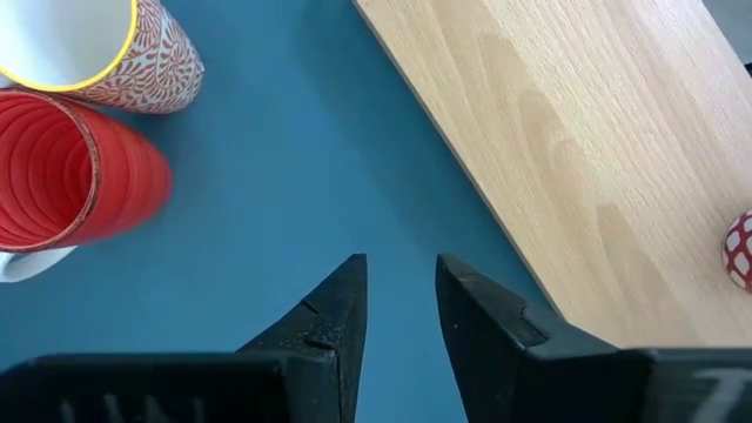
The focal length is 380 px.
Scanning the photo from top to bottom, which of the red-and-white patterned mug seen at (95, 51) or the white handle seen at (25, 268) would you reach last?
the white handle

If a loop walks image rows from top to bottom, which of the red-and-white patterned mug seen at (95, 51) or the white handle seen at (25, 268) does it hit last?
the white handle

